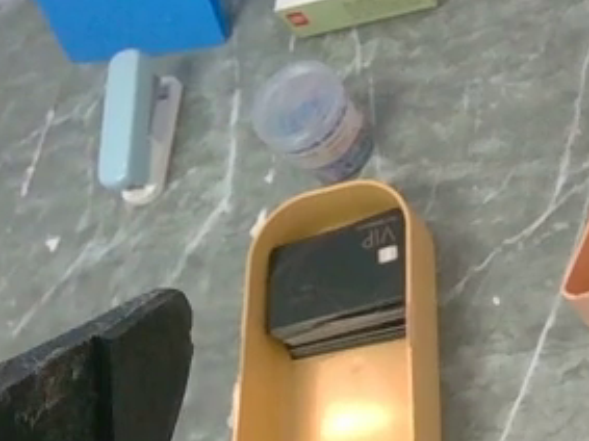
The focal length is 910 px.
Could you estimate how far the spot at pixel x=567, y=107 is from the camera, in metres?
Approx. 0.516 m.
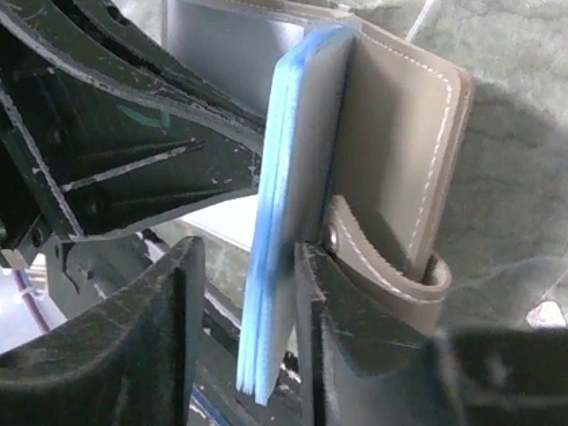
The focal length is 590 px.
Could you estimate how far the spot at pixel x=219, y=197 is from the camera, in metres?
Approx. 0.202 m.
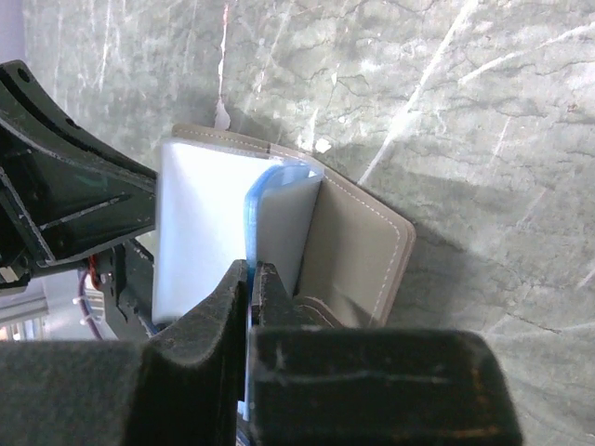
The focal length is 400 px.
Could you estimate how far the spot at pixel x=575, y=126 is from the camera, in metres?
Approx. 0.115 m.
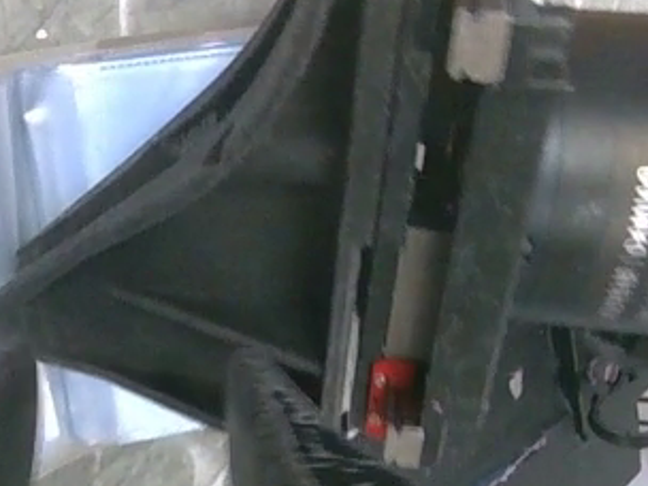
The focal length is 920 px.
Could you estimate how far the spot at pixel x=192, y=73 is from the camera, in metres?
Approx. 0.250 m.
